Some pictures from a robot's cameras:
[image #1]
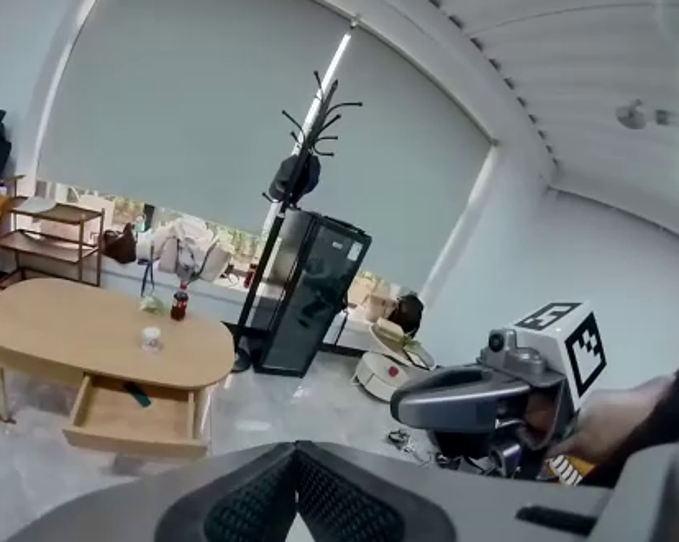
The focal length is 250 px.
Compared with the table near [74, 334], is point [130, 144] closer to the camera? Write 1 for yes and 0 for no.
0
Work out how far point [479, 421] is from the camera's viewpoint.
Roughly 15.4 cm.
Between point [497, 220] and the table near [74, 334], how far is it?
323.6 cm or so.
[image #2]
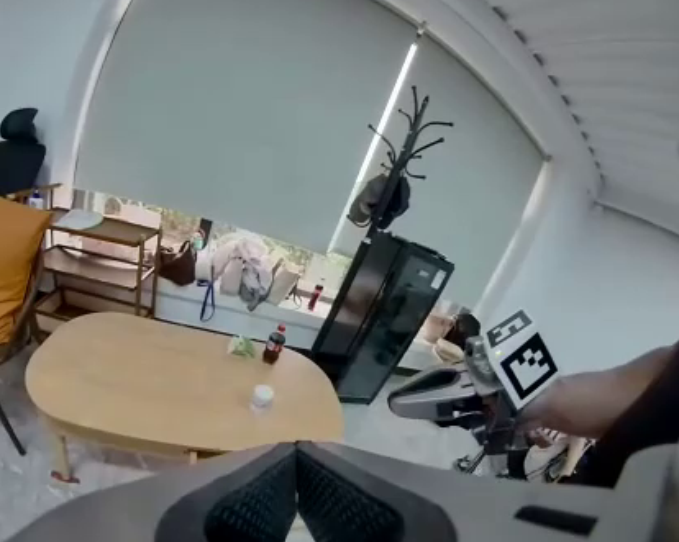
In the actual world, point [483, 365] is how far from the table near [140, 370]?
79.6 cm or so.
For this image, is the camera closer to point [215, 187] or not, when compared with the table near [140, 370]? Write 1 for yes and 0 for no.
0
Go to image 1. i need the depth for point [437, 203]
About 234.8 cm from the camera.
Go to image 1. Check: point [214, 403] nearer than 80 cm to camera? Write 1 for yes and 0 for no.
0
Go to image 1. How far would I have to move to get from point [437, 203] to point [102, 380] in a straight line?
Looks like 266.5 cm.
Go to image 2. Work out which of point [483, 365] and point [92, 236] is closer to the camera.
Point [483, 365].
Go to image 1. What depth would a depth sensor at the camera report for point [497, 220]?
It's 245.8 cm away.
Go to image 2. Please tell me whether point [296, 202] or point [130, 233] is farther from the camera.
That's point [296, 202].
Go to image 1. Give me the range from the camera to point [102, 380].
Approximately 51.6 cm.
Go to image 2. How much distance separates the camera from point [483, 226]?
I'd say 215.5 cm.
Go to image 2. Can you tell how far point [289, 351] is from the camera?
Point [289, 351] sits about 98.8 cm away.
